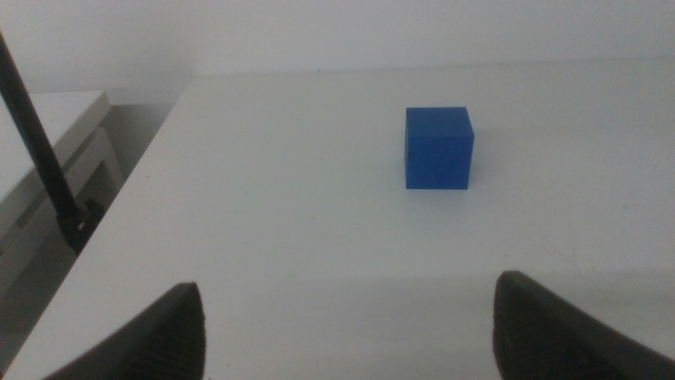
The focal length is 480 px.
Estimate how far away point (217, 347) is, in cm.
26.5
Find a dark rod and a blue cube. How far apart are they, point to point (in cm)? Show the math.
Dark rod: at (15, 94), depth: about 37.9 cm
Blue cube: at (439, 131), depth: about 35.4 cm
Difference in the image plane: about 33.2 cm
Depth difference = 37.9 - 35.4 = 2.5 cm
Total distance = sqrt(difference in the image plane^2 + depth difference^2) = sqrt(33.2^2 + 2.5^2) = 33.3 cm
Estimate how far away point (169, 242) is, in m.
0.340
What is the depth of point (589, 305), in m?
0.276
